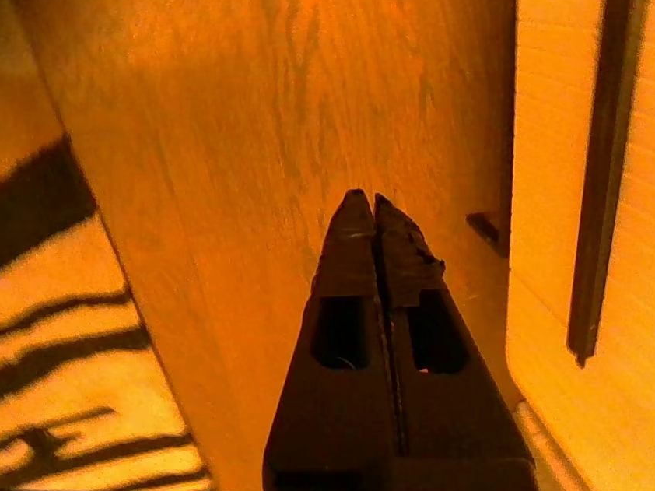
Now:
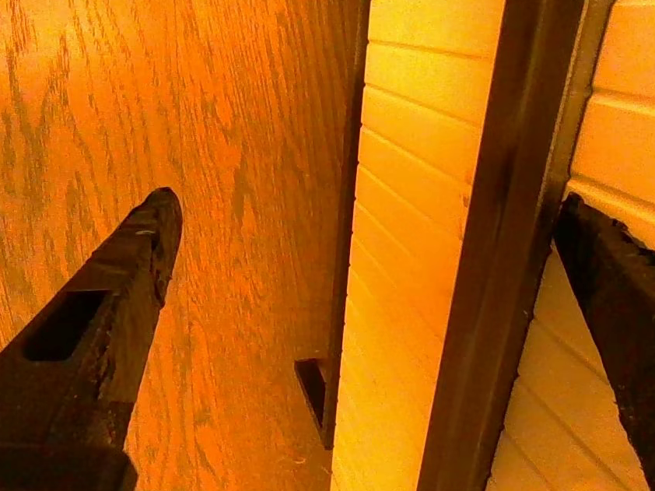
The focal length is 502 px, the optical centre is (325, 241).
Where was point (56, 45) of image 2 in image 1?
[310, 8]
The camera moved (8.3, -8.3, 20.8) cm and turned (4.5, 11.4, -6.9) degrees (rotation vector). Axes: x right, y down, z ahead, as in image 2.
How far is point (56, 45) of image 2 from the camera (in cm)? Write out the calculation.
Same point in image 1: (310, 8)
Lens distortion: small
With the camera's turn undone = (310, 8) rotated by (-4.5, -11.4, 6.9) degrees = (236, 44)
Shift in x = 236 - 56 = 180 px
Pixels from centre = 236 - 325 = -89 px
Depth = (focal length * move right - pixels from centre * move ahead) / shift = (502 * 8.3 - (-89) * 20.8) / 180 = (4166.6 - (-1851.2)) / 180 = 6017.8 / 180 = 33.4 cm
